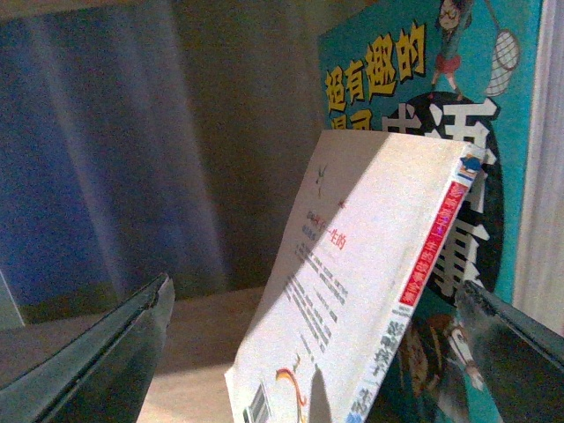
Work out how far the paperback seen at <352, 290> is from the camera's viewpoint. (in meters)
0.156 m.
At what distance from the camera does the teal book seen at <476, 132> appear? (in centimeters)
12.6 cm.
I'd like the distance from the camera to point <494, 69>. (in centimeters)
11.4 cm.
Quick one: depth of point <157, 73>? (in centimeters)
42.8 cm.
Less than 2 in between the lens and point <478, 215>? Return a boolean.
False
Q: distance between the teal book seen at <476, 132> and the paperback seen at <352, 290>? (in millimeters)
80 mm.
